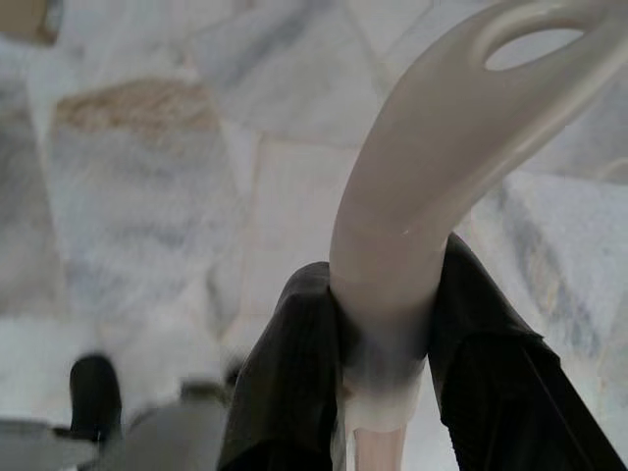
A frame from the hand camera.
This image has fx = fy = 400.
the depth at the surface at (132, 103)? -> 71.2 centimetres
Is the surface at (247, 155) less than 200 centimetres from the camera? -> yes
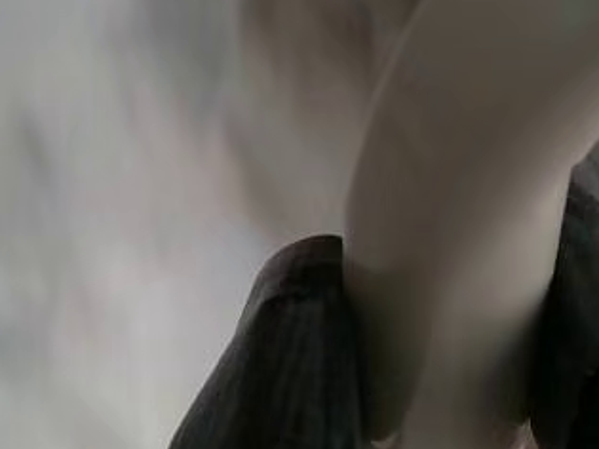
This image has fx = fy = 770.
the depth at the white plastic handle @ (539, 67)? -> 6.0 centimetres
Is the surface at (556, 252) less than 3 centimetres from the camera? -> no
